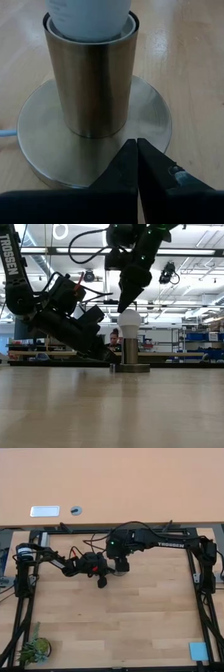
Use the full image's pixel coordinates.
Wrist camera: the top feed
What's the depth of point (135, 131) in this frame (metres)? About 0.130 m.
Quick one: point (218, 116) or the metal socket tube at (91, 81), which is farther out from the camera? Point (218, 116).
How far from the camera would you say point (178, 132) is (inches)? About 5.7 in.
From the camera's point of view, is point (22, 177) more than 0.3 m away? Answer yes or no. No.
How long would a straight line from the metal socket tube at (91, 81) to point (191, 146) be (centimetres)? About 8.7 cm.
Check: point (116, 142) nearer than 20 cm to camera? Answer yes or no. Yes.
